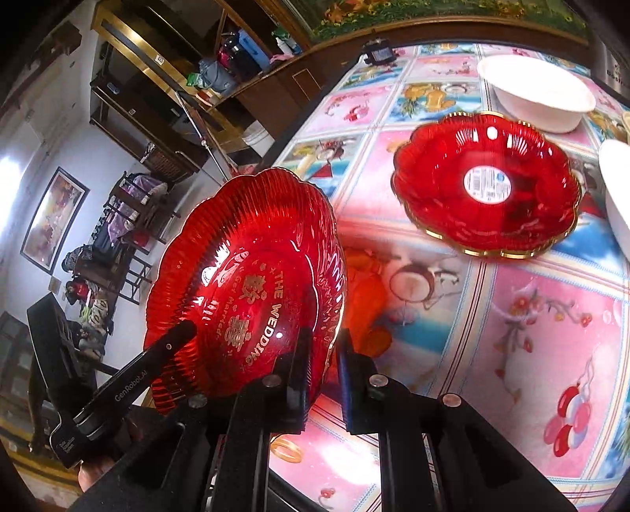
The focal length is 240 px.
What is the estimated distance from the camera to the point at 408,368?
140 millimetres

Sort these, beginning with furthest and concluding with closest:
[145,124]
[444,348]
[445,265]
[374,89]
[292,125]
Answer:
[145,124] > [292,125] > [374,89] > [445,265] > [444,348]

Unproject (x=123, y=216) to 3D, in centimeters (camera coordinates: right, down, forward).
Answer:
(-229.4, -63.6, 206.8)

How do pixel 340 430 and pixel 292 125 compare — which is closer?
pixel 340 430

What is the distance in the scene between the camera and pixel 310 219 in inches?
6.30

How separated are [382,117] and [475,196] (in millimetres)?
183

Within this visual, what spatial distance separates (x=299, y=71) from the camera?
105.1 centimetres

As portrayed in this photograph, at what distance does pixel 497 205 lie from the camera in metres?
0.150

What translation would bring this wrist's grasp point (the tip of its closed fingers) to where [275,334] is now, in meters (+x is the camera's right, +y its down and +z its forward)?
(-0.033, 0.008, 0.035)

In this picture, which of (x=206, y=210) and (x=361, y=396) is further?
(x=206, y=210)

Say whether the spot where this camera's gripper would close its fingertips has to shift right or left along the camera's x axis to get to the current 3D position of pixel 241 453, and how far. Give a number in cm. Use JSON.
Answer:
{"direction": "left", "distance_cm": 2.1}

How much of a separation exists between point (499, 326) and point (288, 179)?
6.80 inches

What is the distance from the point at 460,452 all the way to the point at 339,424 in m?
0.115

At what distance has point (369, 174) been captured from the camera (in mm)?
232

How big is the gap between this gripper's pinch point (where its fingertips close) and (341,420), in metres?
0.066

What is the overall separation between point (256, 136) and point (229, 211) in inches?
71.38

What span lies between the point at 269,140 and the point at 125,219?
6.541ft

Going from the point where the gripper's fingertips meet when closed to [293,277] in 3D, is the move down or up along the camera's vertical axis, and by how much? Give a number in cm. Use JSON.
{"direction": "up", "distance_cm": 3.2}

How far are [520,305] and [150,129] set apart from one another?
3.974 meters

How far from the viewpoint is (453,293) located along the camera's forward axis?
146 millimetres

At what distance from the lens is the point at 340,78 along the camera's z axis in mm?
412

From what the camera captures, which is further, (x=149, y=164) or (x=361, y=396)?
(x=149, y=164)

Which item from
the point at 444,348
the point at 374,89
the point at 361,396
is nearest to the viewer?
the point at 361,396

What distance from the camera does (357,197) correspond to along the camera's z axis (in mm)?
226

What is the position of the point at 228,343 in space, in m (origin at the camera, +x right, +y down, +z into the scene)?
(-0.077, 0.059, 0.183)

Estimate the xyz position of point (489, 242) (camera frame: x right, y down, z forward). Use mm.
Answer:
(111, -19, 131)

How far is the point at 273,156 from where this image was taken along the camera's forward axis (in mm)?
357
